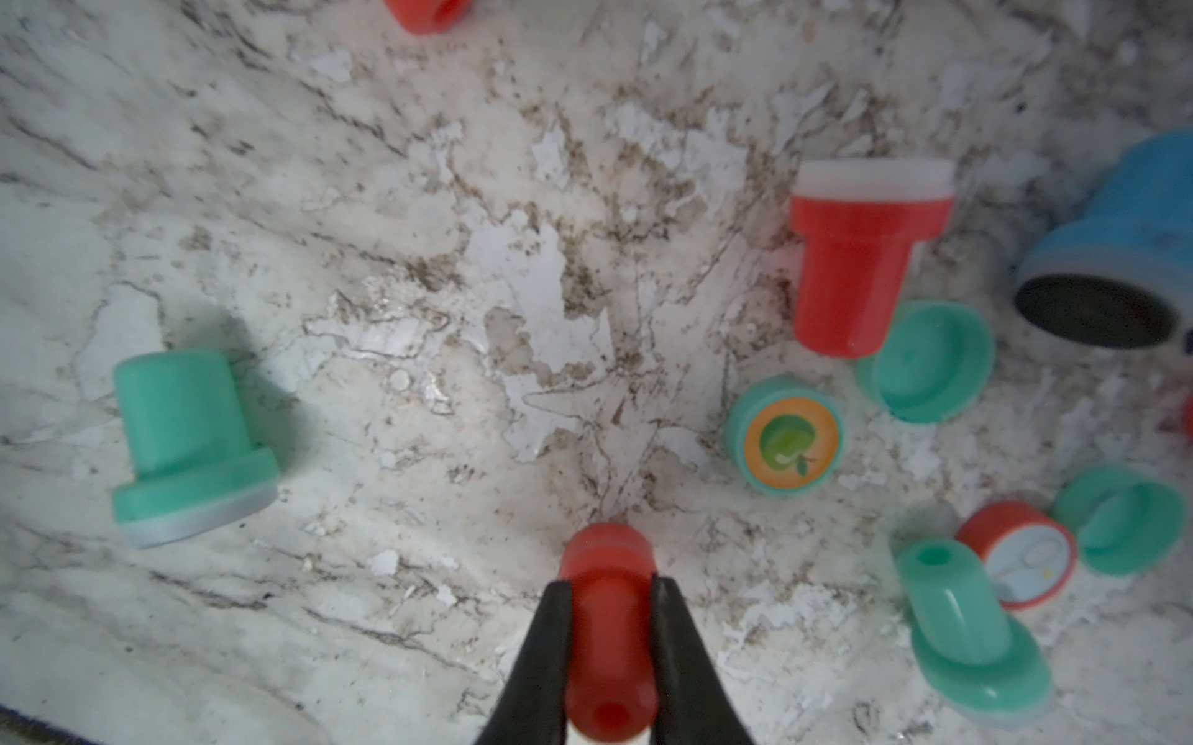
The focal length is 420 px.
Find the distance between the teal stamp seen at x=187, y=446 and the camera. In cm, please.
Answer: Looks like 8.4 centimeters.
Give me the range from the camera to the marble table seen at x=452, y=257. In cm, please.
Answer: 9.3 centimeters.
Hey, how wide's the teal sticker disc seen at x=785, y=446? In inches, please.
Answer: Looks like 1.0 inches.
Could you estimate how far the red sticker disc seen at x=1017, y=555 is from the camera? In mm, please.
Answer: The red sticker disc seen at x=1017, y=555 sits about 108 millimeters away.
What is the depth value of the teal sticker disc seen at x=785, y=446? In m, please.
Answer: Around 0.098 meters.
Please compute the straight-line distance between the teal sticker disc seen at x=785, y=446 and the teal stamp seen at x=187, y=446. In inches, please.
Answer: Looks like 5.0 inches.
